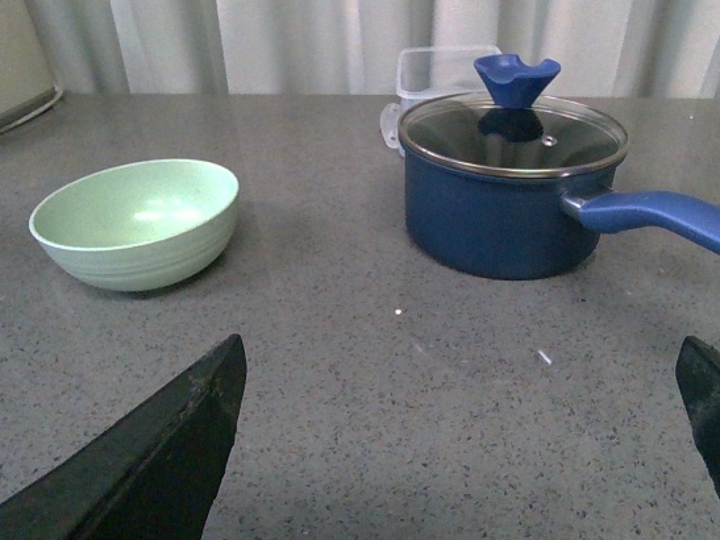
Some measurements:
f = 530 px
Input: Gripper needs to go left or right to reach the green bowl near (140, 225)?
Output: left
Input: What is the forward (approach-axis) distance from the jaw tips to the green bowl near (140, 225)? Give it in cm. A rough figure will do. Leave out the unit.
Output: 29
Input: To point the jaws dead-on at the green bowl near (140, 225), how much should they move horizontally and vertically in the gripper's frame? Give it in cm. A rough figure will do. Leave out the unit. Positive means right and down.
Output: [-22, 14]
